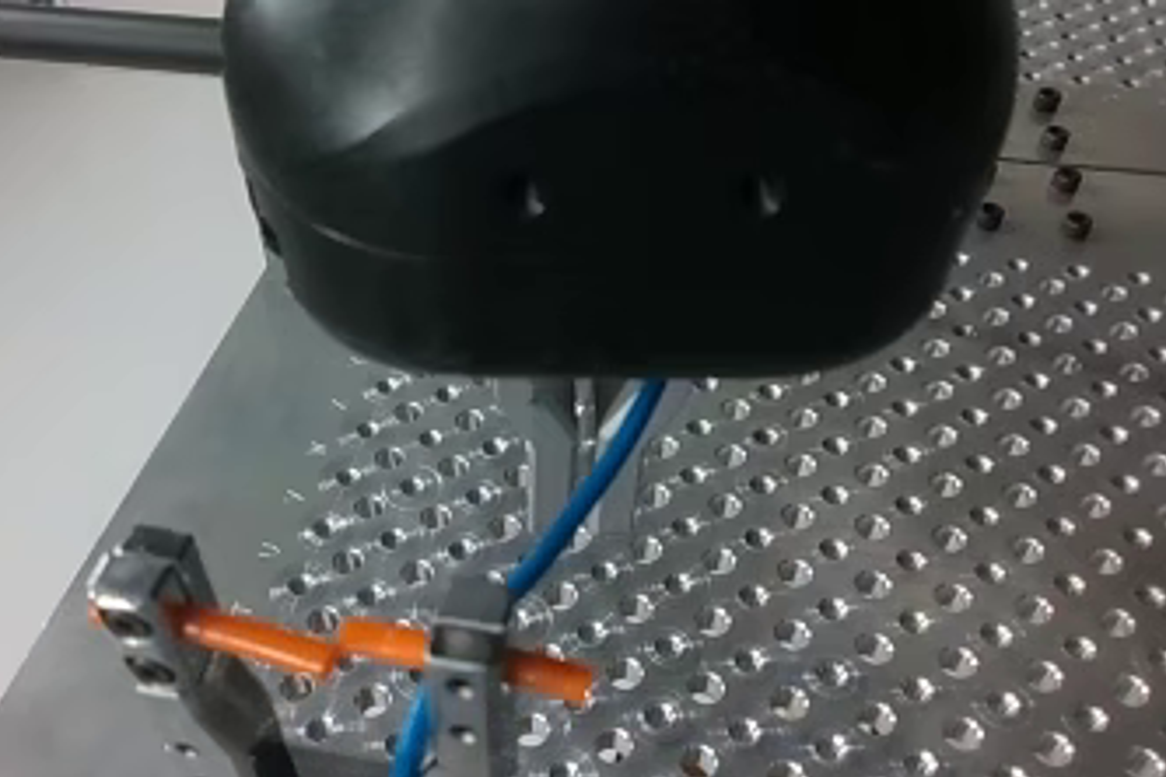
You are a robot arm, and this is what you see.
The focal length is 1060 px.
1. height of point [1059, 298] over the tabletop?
0.0 cm
